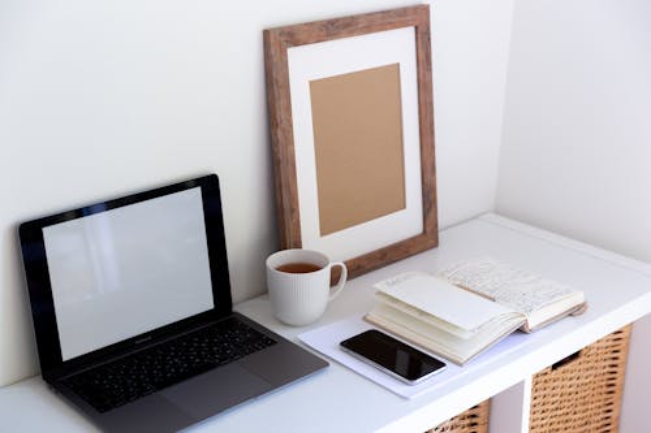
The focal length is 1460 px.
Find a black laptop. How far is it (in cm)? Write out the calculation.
Location: (147, 312)
Edges: (38, 219), (249, 398)
Size in pixels = √((249 - 38)² + (398 - 219)²) = 277 px
Real size ≈ 34.1 cm
Distance from the camera = focal length × real size / size in pixels = 1460 × 34.1 / 277 = 179.7 cm
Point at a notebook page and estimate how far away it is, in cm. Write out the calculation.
Location: (442, 299)
Edges: (376, 284), (512, 311)
Size in pixels = √((512 - 376)² + (311 - 284)²) = 139 px
Real size ≈ 17.8 cm
Distance from the camera = focal length × real size / size in pixels = 1460 × 17.8 / 139 = 187.0 cm
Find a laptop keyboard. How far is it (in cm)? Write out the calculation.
Location: (166, 364)
Edges: (77, 393), (259, 333)
Size in pixels = √((259 - 77)² + (393 - 333)²) = 192 px
Real size ≈ 23.6 cm
Distance from the camera = focal length × real size / size in pixels = 1460 × 23.6 / 192 = 179.5 cm
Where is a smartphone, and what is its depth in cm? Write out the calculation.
Location: (392, 356)
Edges: (344, 340), (438, 372)
Size in pixels = √((438 - 344)² + (372 - 340)²) = 99 px
Real size ≈ 12.4 cm
Distance from the camera = focal length × real size / size in pixels = 1460 × 12.4 / 99 = 182.9 cm
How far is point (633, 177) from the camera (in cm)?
210.5
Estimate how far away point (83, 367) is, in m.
1.78
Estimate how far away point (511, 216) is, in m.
2.30
